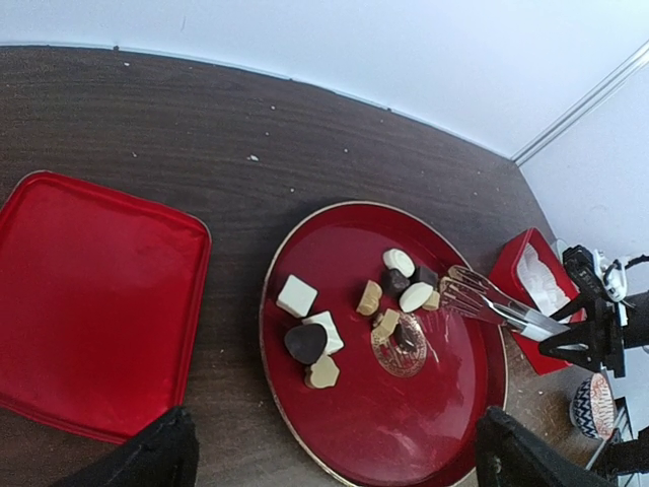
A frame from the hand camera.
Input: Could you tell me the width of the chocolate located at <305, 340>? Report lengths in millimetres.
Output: 31 millimetres
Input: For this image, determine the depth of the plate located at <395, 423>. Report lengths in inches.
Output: 11.1 inches
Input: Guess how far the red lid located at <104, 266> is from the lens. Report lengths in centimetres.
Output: 22.1 centimetres
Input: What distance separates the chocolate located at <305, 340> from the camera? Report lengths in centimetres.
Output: 25.6 centimetres
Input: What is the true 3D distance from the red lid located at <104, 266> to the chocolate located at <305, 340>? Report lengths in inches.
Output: 6.6 inches
